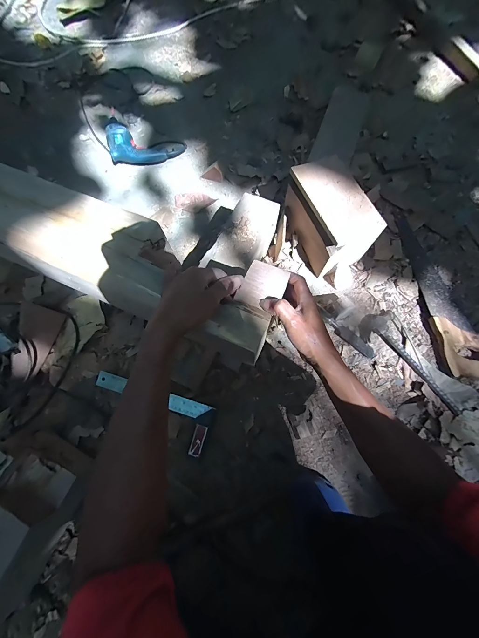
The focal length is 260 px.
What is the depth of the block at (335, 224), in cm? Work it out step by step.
Edges: (297, 165), (352, 264)
Real size ≈ 30.5 cm
Size in the image = √((352 − 297)² + (264 − 165)²) = 113 px
Distance = focal length × real size / size in the image = 260 × 30.5 / 113 = 70.2 cm
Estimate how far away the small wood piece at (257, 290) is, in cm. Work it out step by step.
Edges: (274, 266), (250, 309)
Real size ≈ 7.3 cm
Size in the image = √((274 − 250)² + (309 − 266)²) = 49 px
Distance = focal length × real size / size in the image = 260 × 7.3 / 49 = 38.7 cm
